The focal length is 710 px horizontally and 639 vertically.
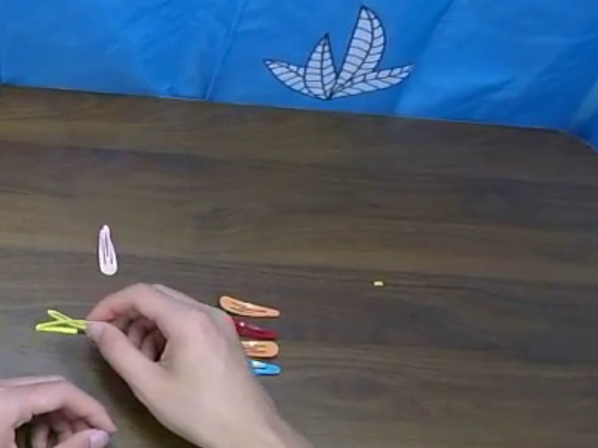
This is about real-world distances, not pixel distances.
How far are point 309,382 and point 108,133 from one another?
0.297 meters

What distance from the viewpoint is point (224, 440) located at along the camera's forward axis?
0.425 metres

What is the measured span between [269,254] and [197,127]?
16.8 centimetres

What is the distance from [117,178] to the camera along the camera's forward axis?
23.68 inches

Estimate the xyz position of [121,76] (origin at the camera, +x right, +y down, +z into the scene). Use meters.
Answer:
(-0.165, -0.156, 0.653)

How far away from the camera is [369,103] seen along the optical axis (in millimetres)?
747

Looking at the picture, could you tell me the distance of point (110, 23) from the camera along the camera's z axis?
594mm

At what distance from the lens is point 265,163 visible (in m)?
0.671

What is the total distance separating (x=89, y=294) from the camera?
529 mm

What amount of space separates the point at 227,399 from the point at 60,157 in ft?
0.970

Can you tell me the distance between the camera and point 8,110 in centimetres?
62.4

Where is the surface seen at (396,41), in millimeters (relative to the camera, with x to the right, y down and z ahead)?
(88, -187, 681)

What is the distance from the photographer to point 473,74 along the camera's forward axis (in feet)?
2.407

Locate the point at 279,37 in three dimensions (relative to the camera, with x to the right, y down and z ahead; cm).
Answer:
(-1.6, -19.0, 65.6)

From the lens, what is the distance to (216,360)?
0.431 metres
